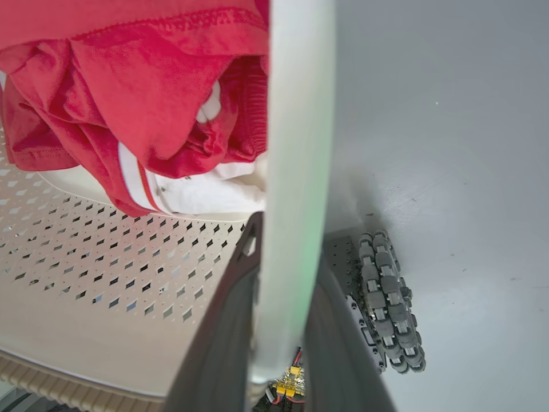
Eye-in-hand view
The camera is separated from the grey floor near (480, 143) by 398 millimetres.
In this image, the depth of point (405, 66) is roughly 379 millimetres.
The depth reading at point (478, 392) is 618 millimetres.
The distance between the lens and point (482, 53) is 352 millimetres.
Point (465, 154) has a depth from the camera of 409 millimetres.
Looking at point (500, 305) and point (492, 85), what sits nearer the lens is point (492, 85).
